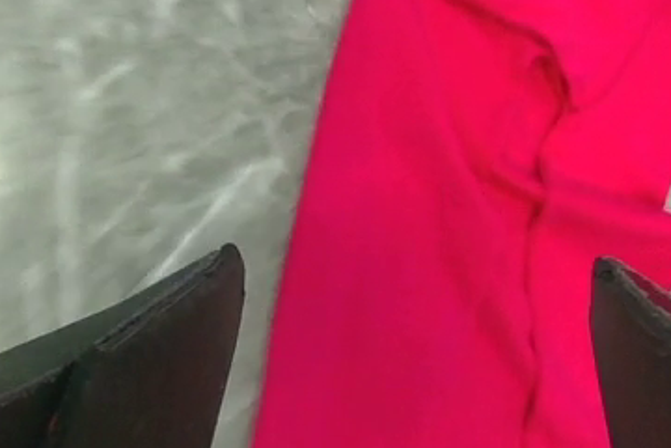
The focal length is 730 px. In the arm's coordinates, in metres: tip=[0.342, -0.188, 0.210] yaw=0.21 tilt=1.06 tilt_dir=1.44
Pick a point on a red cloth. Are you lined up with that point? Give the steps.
Red cloth: at (543, 12)
Spot straight below the gripper: (202, 254)
Error right in the picture: about 0.178 m
Error up in the picture: about 0.135 m
Picture right, in the arm's axes = (cos(yaw), sin(yaw)) = (cos(0.21), sin(0.21)) = (0.978, 0.208)
Picture up, in the arm's axes = (-sin(yaw), cos(yaw)) = (-0.208, 0.978)
Move = error right * picture right + error up * picture up = 0.178 * (0.978, 0.208) + 0.135 * (-0.208, 0.978) = (0.146, 0.169) m
Target = tip + move = (0.342, -0.188) + (0.146, 0.169) = (0.488, -0.019) m
Distance to move = sqrt(0.146^2 + 0.169^2) = 0.223 m
Lined up (within 0.02 m)? 0.223 >= 0.02, so no
